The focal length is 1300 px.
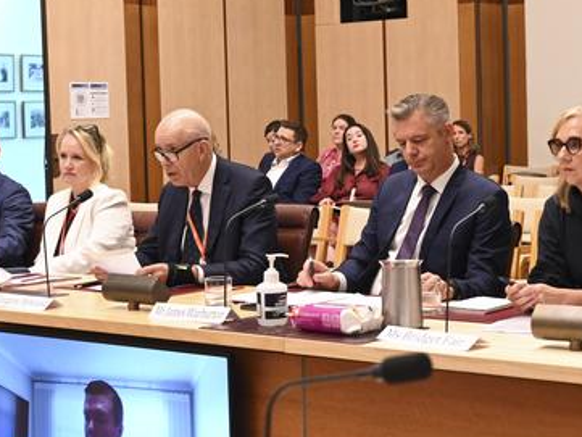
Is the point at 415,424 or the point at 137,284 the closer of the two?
the point at 415,424

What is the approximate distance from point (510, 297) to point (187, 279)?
1324 millimetres

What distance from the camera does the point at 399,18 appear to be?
11628mm

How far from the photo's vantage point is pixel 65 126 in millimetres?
10074

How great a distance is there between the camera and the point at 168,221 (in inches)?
196

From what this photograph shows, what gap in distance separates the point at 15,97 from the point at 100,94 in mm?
770

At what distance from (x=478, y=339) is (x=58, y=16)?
24.5ft

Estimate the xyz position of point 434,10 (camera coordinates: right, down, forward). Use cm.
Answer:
(126, -183, 1137)

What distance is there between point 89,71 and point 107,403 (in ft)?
22.2

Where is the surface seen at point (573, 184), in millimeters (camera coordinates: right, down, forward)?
(871, -104, 3979)

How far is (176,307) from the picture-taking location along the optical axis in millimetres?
3821

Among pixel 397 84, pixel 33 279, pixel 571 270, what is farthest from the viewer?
pixel 397 84

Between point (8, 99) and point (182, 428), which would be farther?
point (8, 99)

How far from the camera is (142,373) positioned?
3776 mm

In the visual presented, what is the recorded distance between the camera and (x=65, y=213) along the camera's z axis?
5499 millimetres

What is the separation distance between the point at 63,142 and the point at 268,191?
39.7 inches

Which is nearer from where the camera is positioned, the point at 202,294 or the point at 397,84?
the point at 202,294

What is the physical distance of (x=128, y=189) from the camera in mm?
10698

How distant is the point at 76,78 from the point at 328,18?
281 cm

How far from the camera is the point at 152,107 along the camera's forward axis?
10844mm

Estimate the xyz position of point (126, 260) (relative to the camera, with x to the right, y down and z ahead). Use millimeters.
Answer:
(-605, 154, 4861)

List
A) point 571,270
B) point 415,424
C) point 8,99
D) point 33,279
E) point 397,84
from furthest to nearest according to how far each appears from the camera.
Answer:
1. point 397,84
2. point 8,99
3. point 33,279
4. point 571,270
5. point 415,424

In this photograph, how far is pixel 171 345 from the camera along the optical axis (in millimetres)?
3703
